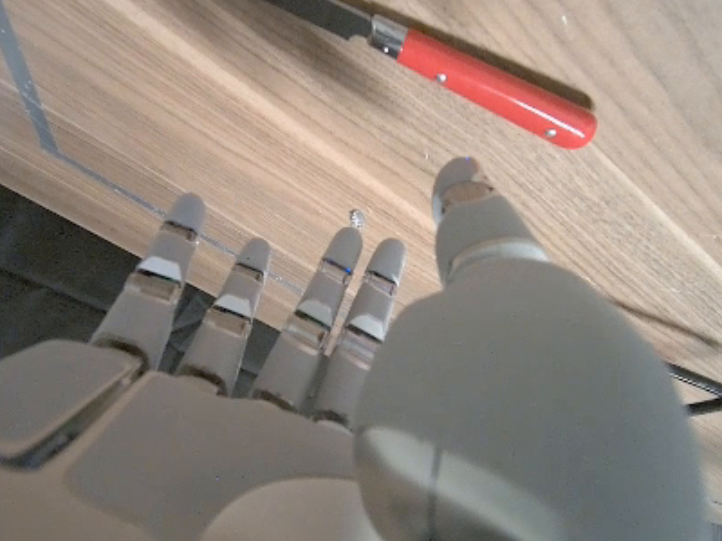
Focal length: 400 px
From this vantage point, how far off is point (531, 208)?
24.2 centimetres

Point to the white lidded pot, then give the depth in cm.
This photo doesn't show any white lidded pot.

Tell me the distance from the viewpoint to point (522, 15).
15.9 centimetres

